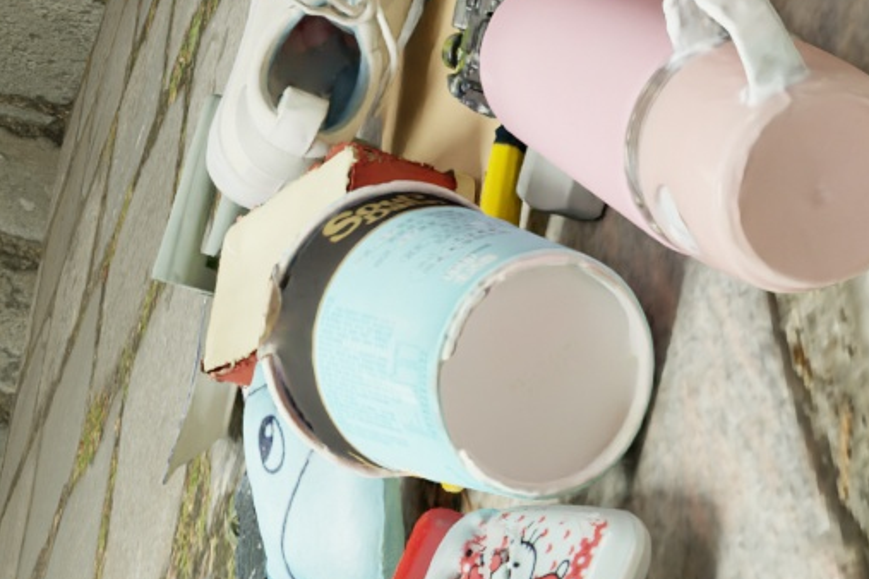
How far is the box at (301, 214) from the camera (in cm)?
72.9
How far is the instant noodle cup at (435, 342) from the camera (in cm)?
53.3
